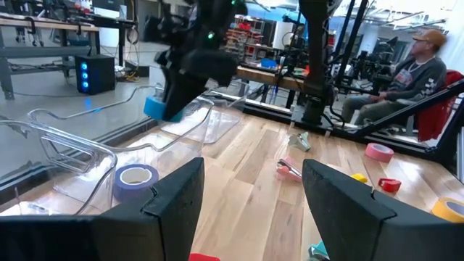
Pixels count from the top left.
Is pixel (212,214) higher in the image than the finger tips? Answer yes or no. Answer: no
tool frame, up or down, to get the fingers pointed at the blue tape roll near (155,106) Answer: down
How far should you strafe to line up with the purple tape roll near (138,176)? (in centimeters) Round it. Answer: left by 15 cm
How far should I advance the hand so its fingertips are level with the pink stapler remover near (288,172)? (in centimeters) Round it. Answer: 31 cm
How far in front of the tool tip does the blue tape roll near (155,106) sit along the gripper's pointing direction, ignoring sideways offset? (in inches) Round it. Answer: 10 in
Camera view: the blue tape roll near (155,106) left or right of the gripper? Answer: left
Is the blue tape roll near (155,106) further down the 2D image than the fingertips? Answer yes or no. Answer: no
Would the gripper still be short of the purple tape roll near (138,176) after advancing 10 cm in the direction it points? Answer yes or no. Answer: yes
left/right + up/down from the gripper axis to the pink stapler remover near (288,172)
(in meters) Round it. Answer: right by 0.10 m; down by 0.17 m
